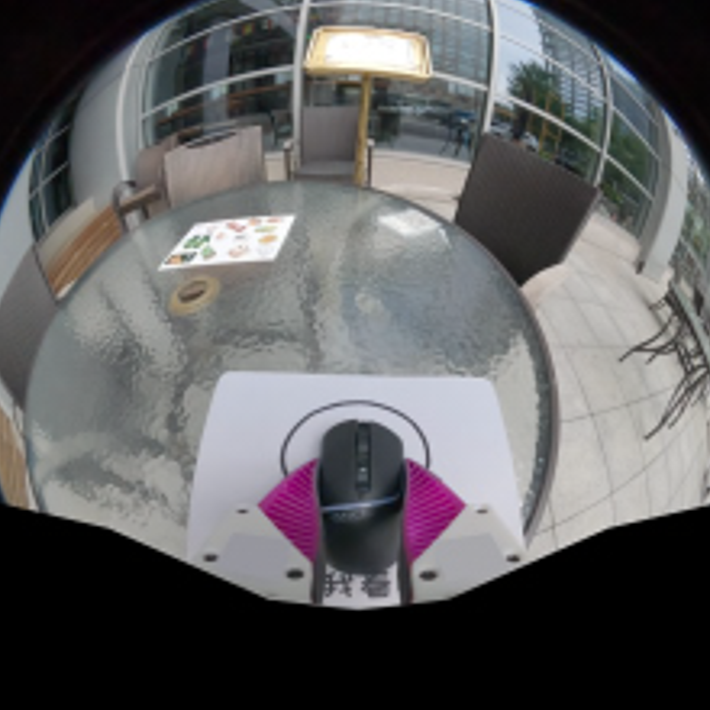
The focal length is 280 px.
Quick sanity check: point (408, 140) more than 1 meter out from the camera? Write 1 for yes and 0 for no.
1
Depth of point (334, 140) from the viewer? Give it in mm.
1795
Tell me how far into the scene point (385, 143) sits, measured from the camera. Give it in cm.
217.9
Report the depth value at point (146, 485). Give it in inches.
7.0
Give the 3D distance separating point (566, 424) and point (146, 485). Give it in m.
1.504
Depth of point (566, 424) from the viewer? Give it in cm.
104.6
